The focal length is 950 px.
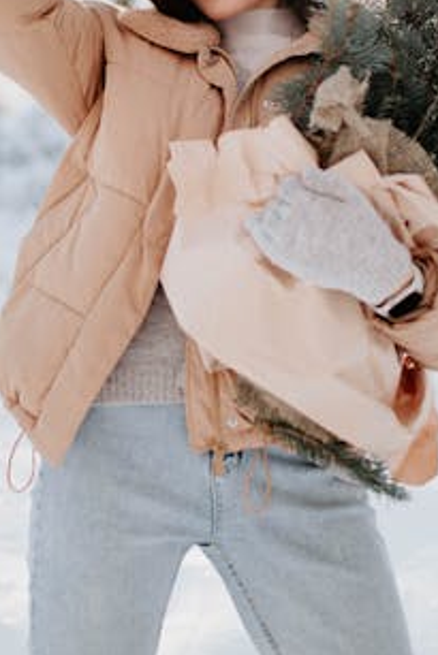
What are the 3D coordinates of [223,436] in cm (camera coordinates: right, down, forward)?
(1, 14, 130)

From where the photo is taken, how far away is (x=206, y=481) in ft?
4.40

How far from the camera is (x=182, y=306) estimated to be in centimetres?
116

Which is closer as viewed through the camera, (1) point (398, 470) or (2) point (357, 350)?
(2) point (357, 350)

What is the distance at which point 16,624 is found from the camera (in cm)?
267

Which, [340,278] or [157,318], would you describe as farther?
[157,318]

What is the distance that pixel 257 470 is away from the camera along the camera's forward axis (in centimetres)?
134

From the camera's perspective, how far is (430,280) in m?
1.13

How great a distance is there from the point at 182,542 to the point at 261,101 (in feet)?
2.09

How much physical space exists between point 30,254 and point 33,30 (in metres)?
0.33

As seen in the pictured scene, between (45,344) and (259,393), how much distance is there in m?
0.32

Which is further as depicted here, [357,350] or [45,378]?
[45,378]

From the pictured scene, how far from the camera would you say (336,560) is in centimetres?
134

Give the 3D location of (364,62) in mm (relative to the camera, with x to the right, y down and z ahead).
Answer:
(180, -325, 1144)

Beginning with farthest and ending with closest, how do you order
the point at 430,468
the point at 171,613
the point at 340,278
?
the point at 171,613 > the point at 430,468 > the point at 340,278

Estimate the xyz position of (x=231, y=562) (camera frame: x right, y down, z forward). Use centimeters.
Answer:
(2, 31, 136)

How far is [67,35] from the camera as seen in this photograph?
1381 mm

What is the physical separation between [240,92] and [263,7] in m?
0.25

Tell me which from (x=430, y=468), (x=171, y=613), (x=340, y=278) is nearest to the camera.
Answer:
(x=340, y=278)

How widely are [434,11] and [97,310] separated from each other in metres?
0.61

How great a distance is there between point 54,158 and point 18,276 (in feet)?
34.4

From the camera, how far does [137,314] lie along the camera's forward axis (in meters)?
1.35

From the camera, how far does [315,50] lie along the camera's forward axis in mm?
1295
